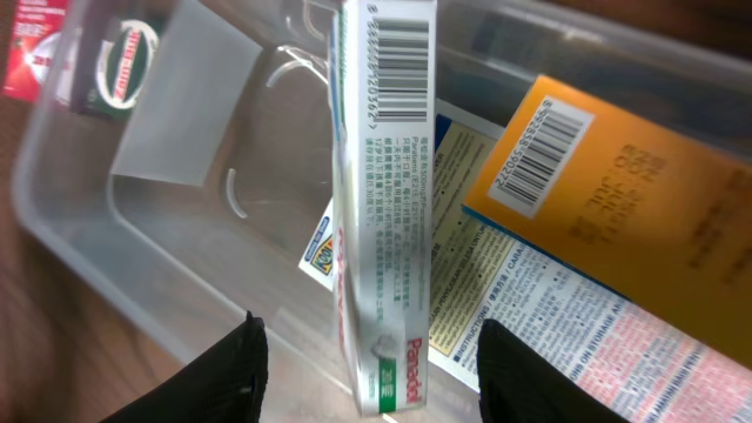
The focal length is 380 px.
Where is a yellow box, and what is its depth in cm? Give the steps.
Position in the image: (606, 188)
Opposite edges: (607, 284), (688, 138)
Size in pixels = sqrt((688 - 607)^2 + (284 - 138)^2) = 167 px
Real size: about 3.8 cm
Depth = focal length * real size / size in pixels = 380 * 3.8 / 167 = 8.6 cm
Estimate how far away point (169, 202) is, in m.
0.249
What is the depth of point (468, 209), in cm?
10.3
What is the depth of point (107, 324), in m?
0.267
